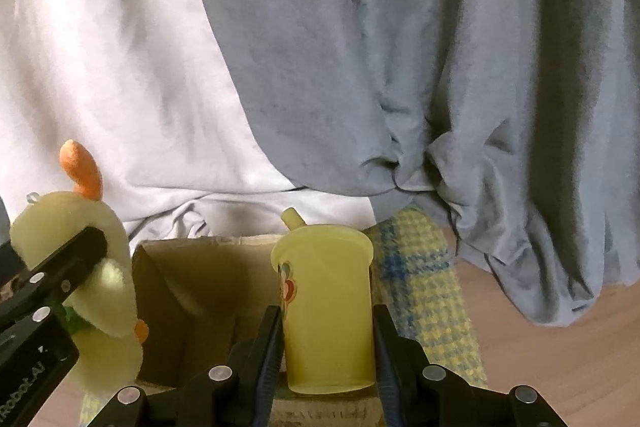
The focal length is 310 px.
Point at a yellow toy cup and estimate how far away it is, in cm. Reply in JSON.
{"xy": [322, 264], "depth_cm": 11.0}
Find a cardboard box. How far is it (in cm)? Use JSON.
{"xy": [203, 291], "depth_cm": 33.5}
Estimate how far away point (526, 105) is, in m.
0.339
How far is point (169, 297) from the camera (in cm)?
33.3
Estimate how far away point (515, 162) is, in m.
0.390
